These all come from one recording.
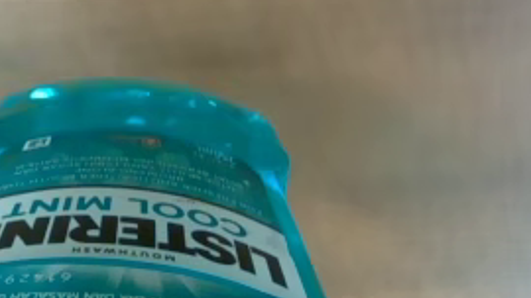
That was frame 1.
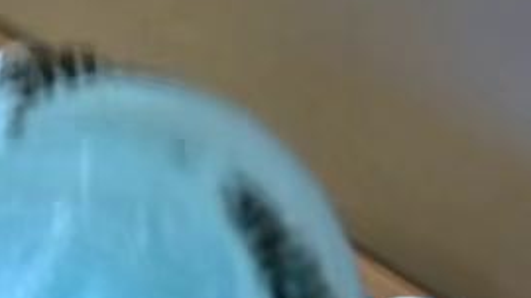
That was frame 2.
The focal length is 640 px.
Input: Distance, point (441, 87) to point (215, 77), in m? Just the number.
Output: 0.147
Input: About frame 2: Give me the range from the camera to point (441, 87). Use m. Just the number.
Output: 0.273
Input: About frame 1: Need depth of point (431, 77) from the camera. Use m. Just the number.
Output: 0.223
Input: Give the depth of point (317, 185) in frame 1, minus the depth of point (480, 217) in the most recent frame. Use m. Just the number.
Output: -0.082
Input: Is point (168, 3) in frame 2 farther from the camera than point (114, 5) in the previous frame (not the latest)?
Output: yep
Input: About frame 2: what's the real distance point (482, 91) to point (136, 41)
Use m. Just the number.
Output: 0.230
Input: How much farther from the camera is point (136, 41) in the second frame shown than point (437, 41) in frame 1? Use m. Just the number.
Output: 0.195
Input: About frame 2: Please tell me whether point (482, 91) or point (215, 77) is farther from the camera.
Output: point (215, 77)
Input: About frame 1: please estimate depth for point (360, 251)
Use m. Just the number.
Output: 0.237
